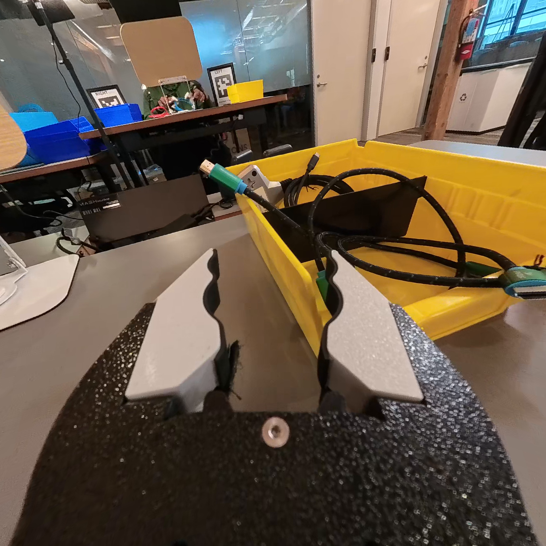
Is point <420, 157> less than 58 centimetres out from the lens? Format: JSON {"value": true}
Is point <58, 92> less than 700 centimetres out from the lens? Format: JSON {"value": true}
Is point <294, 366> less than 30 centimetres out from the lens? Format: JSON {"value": true}
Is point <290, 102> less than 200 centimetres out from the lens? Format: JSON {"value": false}
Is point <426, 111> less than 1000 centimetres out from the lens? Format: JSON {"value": true}
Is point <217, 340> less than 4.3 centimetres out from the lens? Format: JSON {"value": false}
